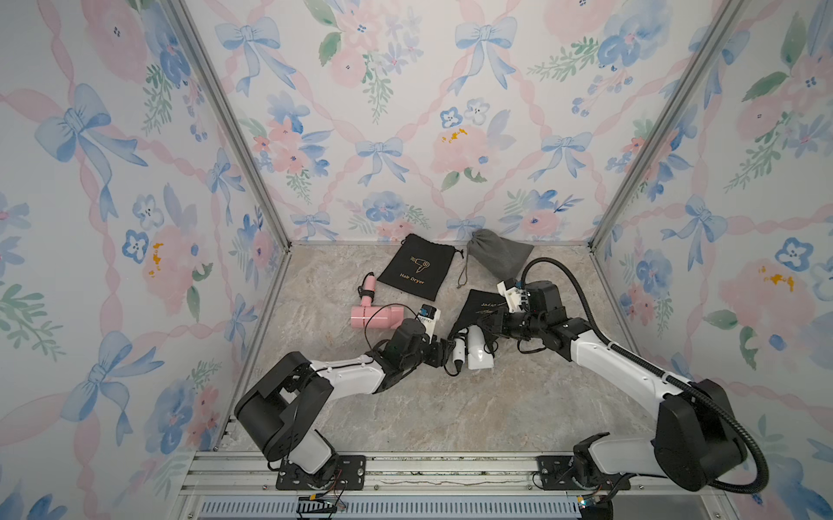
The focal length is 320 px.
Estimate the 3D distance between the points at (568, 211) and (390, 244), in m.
0.654
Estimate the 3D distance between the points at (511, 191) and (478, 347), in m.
0.550
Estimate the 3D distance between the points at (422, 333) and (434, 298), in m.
0.361
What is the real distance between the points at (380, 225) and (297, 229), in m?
0.316
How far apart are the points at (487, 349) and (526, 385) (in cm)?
15.3
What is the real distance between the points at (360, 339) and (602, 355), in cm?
65.1
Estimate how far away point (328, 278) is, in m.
1.123
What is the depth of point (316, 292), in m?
1.088
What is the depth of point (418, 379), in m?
0.904
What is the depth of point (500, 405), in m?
0.861
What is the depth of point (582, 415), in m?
0.843
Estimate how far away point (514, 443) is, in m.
0.804
